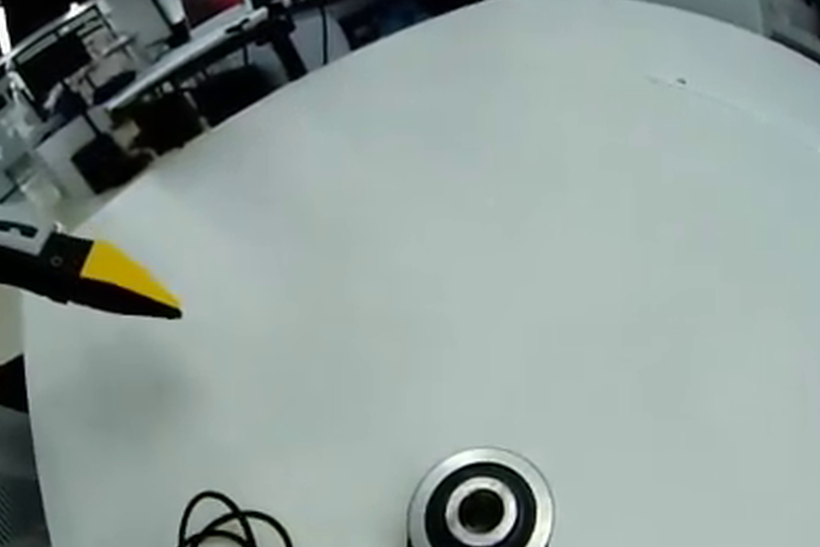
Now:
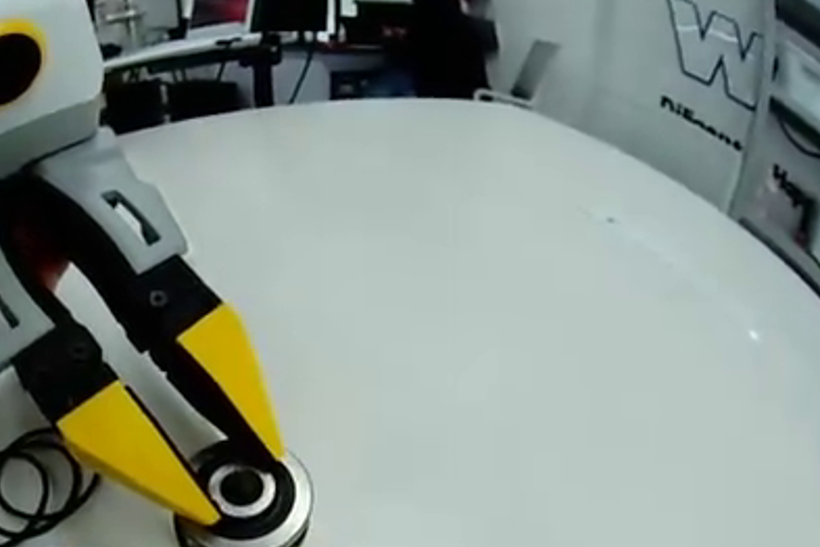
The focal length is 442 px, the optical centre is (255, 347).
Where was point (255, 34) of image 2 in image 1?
[260, 9]
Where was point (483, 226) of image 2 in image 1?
[573, 125]
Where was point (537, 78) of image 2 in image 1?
out of view
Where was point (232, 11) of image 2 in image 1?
out of view
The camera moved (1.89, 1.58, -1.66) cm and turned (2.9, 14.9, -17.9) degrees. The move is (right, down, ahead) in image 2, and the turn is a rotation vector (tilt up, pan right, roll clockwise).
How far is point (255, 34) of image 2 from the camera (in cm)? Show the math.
Same point in image 1: (260, 9)
Lens distortion: too large to triangulate
Depth ≈ 52.9 cm
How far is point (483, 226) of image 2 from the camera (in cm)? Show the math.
Same point in image 1: (573, 125)
Lens distortion: too large to triangulate
Depth ≈ 29.8 cm
